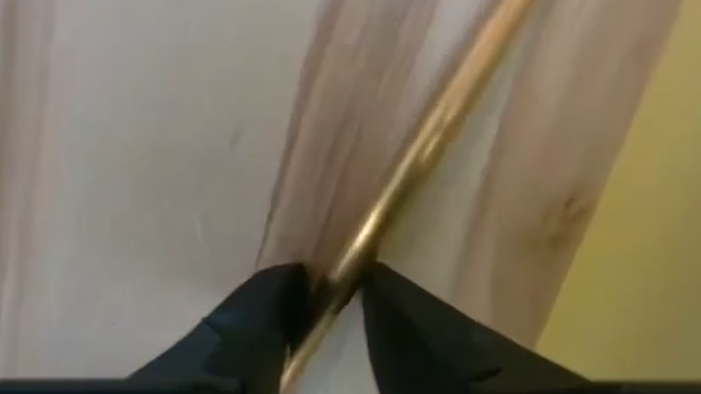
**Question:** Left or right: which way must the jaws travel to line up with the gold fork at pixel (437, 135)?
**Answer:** right

